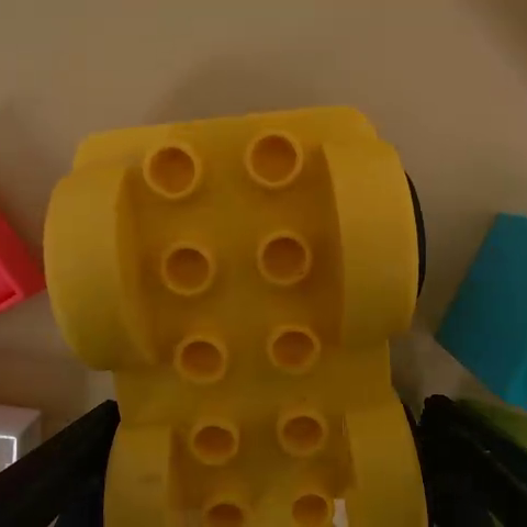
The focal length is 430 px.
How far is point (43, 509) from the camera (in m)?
0.062
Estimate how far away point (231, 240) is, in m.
0.070
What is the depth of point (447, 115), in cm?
9.0
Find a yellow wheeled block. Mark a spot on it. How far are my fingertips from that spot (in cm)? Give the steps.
Where the fingertips would meet: pixel (273, 423), depth ≈ 9.5 cm
Yellow wheeled block: pixel (232, 257), depth ≈ 7.0 cm
Forward = object depth - fingertip depth = 7.0 - 9.5 = -2.5 cm
Right of the fingertips ≈ -0.7 cm
Down from the fingertips ≈ -3.6 cm
Total distance = √(forward² + right² + down²) = √((-2.5)² + (-0.7)² + (-3.6)²) = 4.4 cm
